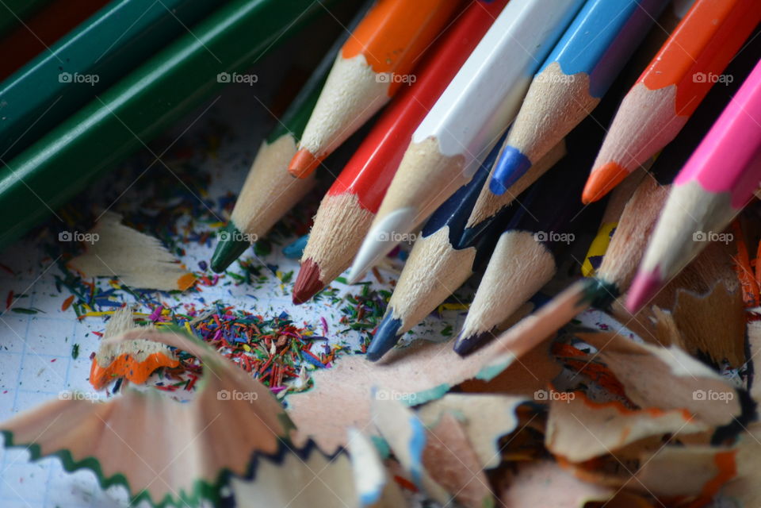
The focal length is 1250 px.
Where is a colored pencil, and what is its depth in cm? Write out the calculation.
Position in the image: (532, 242)
Endpoints: (464, 355), (598, 126)
Size in pixels = √((598 − 464)² + (355 − 126)²) = 265 px
Actual size ≈ 3.5 cm
Distance from the camera = focal length × actual size ÷ size in pixels = 1250 × 3.5 ÷ 265 = 16.5 cm
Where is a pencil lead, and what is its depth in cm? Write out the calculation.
Position in the image: (381, 240)
Endpoints: (348, 279), (410, 208)
Size in pixels = √((410 − 348)² + (279 − 208)²) = 94 px
Actual size ≈ 1.1 cm
Distance from the camera = focal length × actual size ÷ size in pixels = 1250 × 1.1 ÷ 94 = 14.6 cm
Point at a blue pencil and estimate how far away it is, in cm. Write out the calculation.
Position in the image: (437, 263)
Endpoints: (375, 359), (499, 145)
Size in pixels = √((499 − 375)² + (359 − 145)²) = 247 px
Actual size ≈ 3.2 cm
Distance from the camera = focal length × actual size ÷ size in pixels = 1250 × 3.2 ÷ 247 = 16.2 cm
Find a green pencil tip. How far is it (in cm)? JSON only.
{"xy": [228, 248], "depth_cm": 17.3}
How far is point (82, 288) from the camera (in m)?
0.18
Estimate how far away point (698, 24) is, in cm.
15.6
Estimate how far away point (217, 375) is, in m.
0.15
